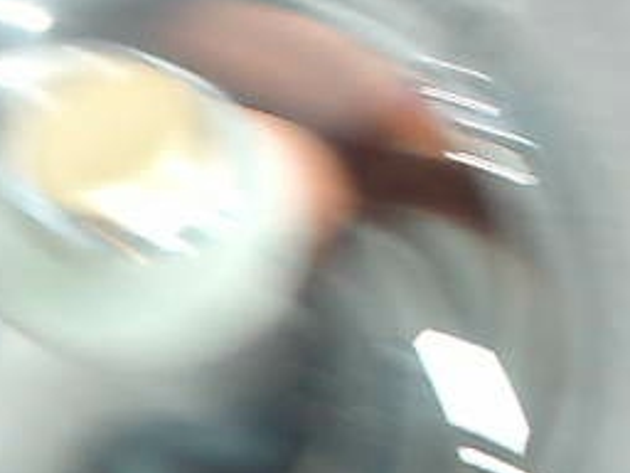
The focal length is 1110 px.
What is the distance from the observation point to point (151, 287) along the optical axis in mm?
243

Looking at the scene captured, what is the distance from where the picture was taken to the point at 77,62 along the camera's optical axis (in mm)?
236

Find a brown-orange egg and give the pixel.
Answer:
(338, 109)

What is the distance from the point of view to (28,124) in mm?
229

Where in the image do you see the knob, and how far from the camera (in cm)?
(126,198), 22.5 cm

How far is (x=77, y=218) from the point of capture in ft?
0.747

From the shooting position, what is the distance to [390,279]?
36.7cm

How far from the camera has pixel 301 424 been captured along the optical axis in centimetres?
36.0

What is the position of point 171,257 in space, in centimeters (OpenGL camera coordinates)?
(-3.1, -0.5, -24.3)

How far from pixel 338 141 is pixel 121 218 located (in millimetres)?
138

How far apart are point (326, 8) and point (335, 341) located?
0.106m

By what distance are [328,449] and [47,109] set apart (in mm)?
170

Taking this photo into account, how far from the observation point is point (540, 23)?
49.9 cm

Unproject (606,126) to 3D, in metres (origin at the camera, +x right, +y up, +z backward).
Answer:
(0.124, 0.047, -0.476)

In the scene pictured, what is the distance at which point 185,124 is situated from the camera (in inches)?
9.22

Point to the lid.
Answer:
[461, 385]
